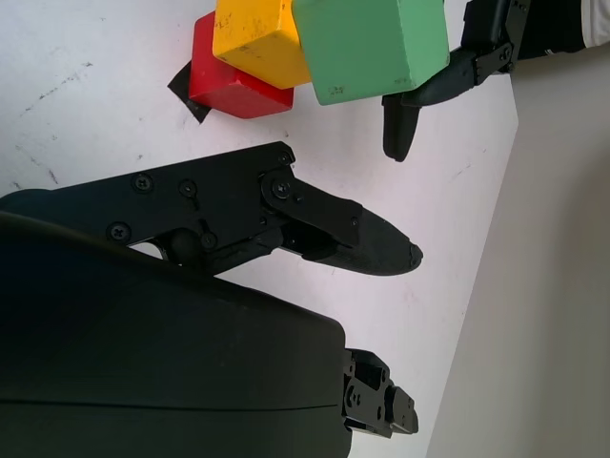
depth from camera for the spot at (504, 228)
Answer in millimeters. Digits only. 1007
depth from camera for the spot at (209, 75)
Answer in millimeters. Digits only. 217
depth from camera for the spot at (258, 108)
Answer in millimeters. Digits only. 239
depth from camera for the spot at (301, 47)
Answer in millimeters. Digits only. 174
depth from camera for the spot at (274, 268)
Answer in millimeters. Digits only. 297
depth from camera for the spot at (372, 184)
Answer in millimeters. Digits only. 407
